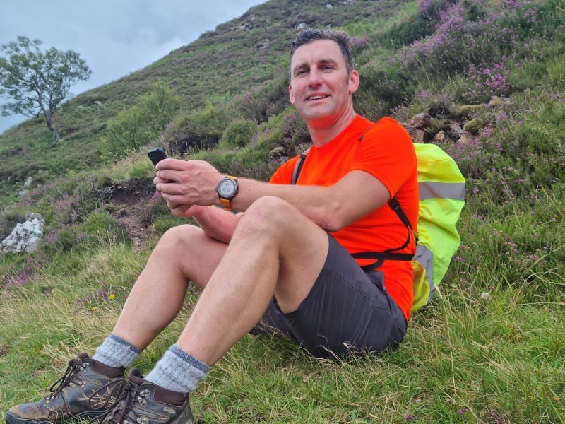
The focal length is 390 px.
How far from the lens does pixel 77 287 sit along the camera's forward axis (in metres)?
5.01

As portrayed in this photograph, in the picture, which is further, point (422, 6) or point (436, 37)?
point (422, 6)

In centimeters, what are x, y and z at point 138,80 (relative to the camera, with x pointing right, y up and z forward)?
(-1162, 1065, 3191)

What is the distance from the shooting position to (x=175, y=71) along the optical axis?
2998cm

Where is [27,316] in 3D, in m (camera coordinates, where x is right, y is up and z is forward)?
(-2.79, -1.15, 4.33)

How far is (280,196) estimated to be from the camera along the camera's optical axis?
6.99 ft

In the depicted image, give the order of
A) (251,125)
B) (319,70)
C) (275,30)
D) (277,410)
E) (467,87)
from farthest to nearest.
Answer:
(275,30) → (251,125) → (467,87) → (319,70) → (277,410)

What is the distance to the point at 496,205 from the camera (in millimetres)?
3480

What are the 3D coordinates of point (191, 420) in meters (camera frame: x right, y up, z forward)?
(-0.40, -0.92, 1.74)

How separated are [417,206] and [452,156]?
221cm

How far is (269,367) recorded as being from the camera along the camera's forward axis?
2.29m

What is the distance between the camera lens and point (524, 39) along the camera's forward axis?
584 centimetres

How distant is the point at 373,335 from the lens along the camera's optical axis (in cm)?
206

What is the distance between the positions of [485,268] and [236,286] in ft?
6.27

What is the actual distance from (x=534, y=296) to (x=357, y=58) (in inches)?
301

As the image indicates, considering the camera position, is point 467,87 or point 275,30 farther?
point 275,30

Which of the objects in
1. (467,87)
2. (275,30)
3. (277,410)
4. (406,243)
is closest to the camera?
(277,410)

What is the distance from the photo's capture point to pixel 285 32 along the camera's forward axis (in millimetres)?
30906

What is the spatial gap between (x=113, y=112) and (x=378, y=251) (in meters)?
28.3

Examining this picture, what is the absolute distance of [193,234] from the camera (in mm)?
2529

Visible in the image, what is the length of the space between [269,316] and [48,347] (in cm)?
209

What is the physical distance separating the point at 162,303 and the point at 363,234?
4.04 ft
